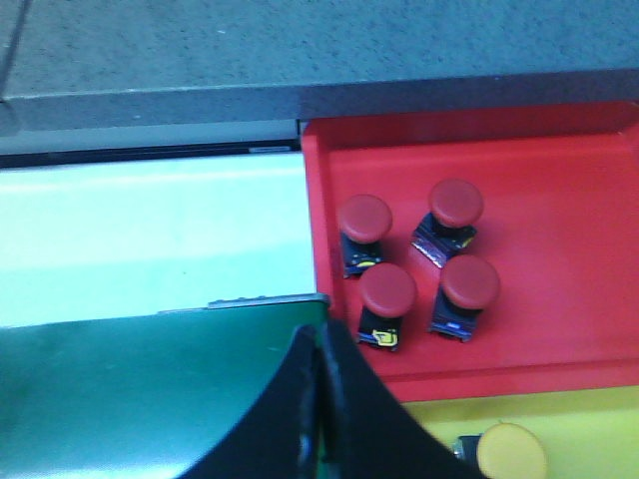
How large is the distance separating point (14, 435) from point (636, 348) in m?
0.42

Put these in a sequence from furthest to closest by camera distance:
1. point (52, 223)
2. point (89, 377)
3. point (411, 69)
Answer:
point (52, 223)
point (411, 69)
point (89, 377)

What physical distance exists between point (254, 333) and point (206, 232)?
144mm

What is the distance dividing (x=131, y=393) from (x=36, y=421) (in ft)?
0.18

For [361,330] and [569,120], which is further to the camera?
[569,120]

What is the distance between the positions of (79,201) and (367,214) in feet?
0.88

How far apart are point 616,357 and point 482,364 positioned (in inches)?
3.91

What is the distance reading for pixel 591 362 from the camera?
1.176 ft

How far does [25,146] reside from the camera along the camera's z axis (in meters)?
0.45

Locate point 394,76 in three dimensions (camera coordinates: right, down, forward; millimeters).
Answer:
(61, -118, 384)

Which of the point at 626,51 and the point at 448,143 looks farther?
the point at 448,143

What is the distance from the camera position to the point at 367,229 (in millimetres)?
339

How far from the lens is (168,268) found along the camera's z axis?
0.41 m

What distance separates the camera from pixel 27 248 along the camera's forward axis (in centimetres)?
42.1

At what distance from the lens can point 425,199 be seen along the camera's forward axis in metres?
0.44

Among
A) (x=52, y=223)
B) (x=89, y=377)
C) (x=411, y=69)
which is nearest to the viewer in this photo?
(x=89, y=377)

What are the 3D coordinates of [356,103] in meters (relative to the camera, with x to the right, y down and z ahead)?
(0.033, -0.102, 0.402)

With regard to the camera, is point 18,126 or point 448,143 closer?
point 18,126

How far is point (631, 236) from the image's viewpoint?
418 mm

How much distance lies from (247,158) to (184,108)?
8.6 centimetres

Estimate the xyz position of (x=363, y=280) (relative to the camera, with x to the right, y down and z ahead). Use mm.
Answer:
(31, 35, 321)

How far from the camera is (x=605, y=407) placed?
347mm

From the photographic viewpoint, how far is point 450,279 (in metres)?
0.32
